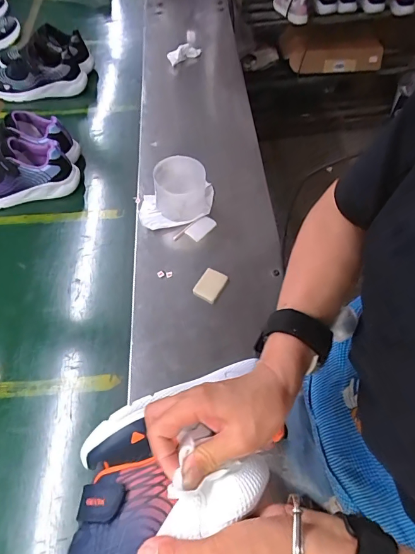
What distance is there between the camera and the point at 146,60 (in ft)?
3.502

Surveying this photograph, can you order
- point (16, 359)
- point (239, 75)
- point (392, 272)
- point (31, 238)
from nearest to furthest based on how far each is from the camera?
point (392, 272), point (16, 359), point (31, 238), point (239, 75)

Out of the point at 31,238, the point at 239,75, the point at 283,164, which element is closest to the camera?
the point at 31,238

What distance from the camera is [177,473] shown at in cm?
26.8

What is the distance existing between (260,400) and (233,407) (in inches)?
0.86

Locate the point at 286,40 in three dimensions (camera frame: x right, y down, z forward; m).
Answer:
(0.315, -0.939, 1.507)

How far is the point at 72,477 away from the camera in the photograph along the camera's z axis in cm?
50.1

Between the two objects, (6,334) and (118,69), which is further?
(118,69)

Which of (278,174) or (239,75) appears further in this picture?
(278,174)

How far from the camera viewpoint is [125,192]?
0.806 m

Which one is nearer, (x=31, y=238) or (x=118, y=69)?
(x=31, y=238)

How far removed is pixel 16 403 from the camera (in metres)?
0.560

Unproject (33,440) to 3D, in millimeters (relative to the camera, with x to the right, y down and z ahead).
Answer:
(-249, 234, 535)

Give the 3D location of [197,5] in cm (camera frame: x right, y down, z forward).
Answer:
(-3.5, -91.3, 128.4)

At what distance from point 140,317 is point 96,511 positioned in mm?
348

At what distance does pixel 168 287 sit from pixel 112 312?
10.8 cm

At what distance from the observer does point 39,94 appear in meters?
0.981

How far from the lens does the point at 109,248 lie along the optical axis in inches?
28.10

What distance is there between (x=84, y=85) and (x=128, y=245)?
21.39 inches

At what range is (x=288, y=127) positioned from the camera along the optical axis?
1.837m

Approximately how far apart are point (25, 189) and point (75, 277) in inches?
8.77

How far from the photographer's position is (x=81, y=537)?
27.4 centimetres

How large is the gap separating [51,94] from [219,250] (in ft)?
2.196
